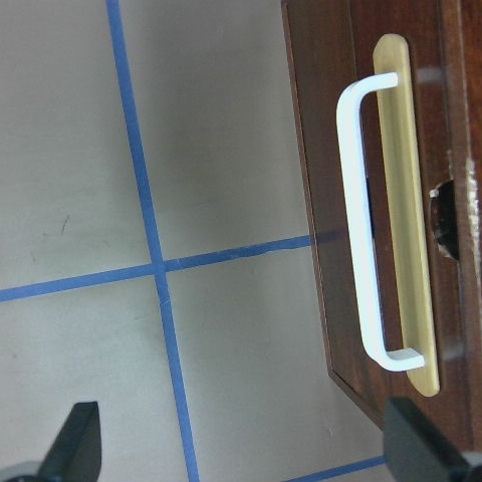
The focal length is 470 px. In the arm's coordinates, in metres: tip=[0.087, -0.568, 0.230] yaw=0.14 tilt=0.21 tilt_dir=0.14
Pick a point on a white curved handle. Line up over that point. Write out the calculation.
White curved handle: pixel (406, 358)
Where the gripper would land: (159, 277)
Error right in the image ≈ 0.123 m
Error up in the image ≈ -0.024 m
Image right, in the arm's axes = (cos(yaw), sin(yaw)) = (cos(0.14), sin(0.14)) = (0.990, 0.140)
Image up, in the arm's axes = (-sin(yaw), cos(yaw)) = (-0.140, 0.990)
Move = error right · image right + error up · image up = 0.123 · (0.990, 0.140) + (-0.024) · (-0.140, 0.990) = (0.125, -0.007) m
Target = tip + move = (0.087, -0.568) + (0.125, -0.007) = (0.212, -0.575) m
Distance to move = √(0.125² + (-0.007)²) = 0.125 m
Lined up to begin with (within 0.02 m)? 0.125 ≥ 0.02, so no
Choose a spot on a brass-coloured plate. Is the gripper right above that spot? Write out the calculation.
Brass-coloured plate: pixel (391, 52)
Where the gripper would land: (159, 277)
Error right in the image ≈ 0.108 m
Error up in the image ≈ 0.144 m
Image right, in the arm's axes = (cos(yaw), sin(yaw)) = (cos(0.14), sin(0.14)) = (0.990, 0.140)
Image up, in the arm's axes = (-sin(yaw), cos(yaw)) = (-0.140, 0.990)
Move = error right · image right + error up · image up = 0.108 · (0.990, 0.140) + 0.144 · (-0.140, 0.990) = (0.087, 0.158) m
Target = tip + move = (0.087, -0.568) + (0.087, 0.158) = (0.174, -0.410) m
Distance to move = √(0.087² + 0.158²) = 0.180 m
Lined up (within 0.02 m)? 0.180 ≥ 0.02, so no
